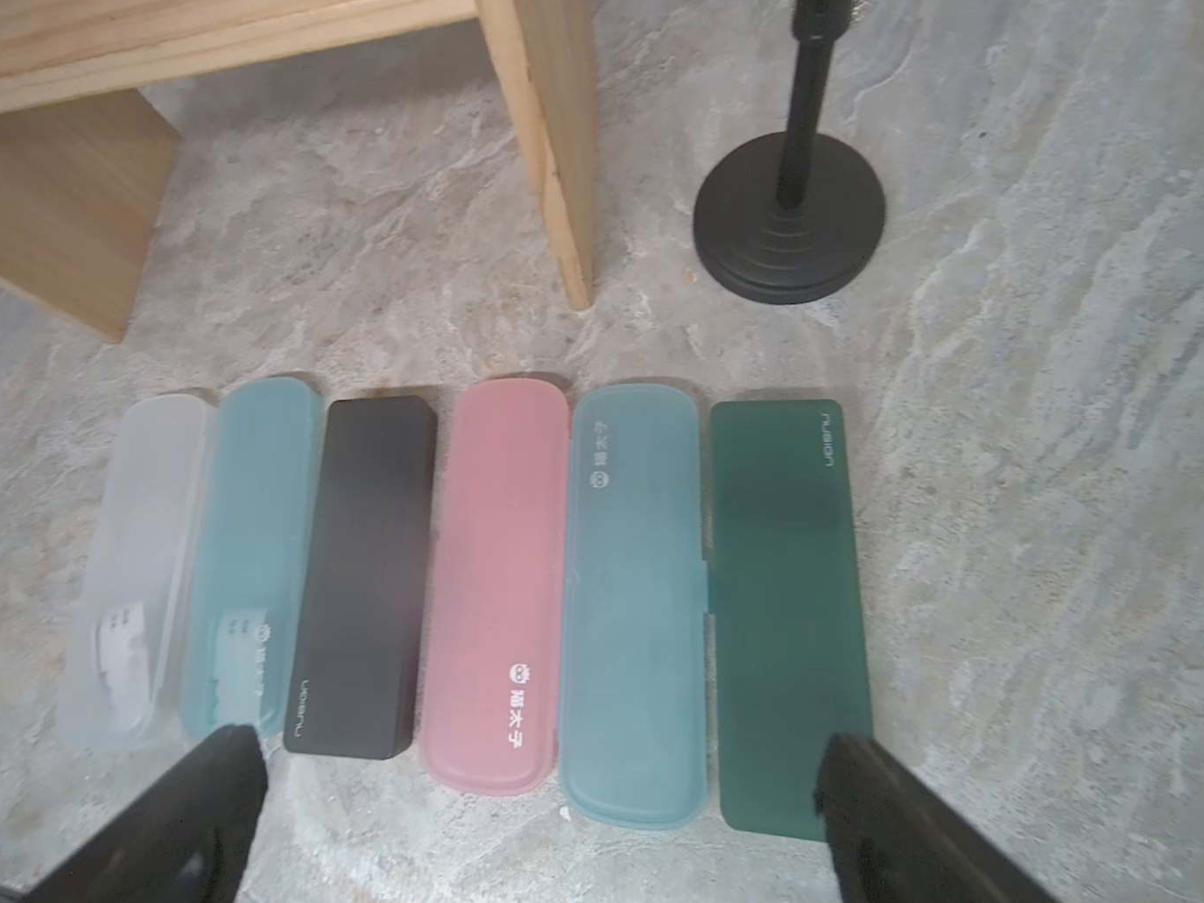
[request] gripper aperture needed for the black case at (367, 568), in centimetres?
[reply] Approximately 7.5 cm.
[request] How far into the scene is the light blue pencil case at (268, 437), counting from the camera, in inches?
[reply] Roughly 16.4 in from the viewpoint.
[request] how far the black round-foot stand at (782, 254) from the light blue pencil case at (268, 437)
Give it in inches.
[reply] My estimate is 14.2 in.
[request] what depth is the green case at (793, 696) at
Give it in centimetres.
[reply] I'd estimate 28.6 cm.
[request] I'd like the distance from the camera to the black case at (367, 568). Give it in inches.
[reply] About 14.1 in from the camera.
